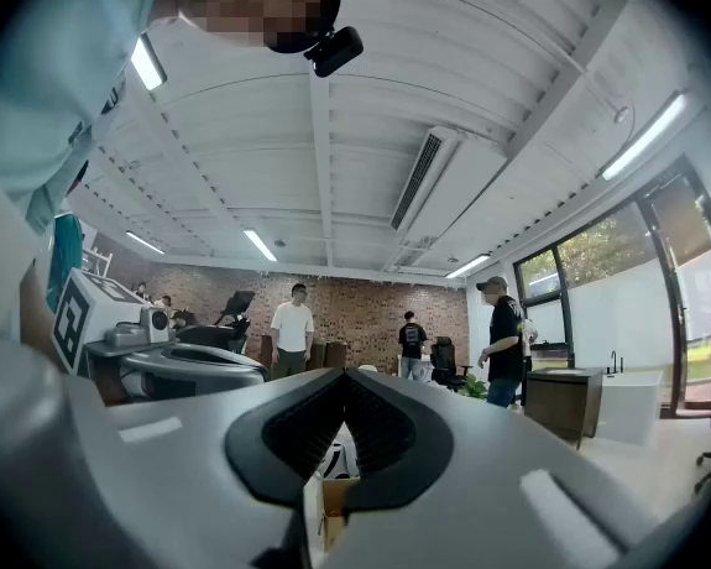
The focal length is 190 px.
I need to know: is point (x=475, y=346) nearer the camera than point (x=280, y=145) is? Answer yes or no.
no
Tell me the depth offset from point (x=207, y=132) to point (x=440, y=366). Report lengths in m.
1.69 m
Which of point (x=314, y=304) and point (x=335, y=204) is at the front, depth-wise?
point (x=335, y=204)
From point (x=314, y=304), how far is point (x=207, y=132)? Report lengths in m.
3.46 m
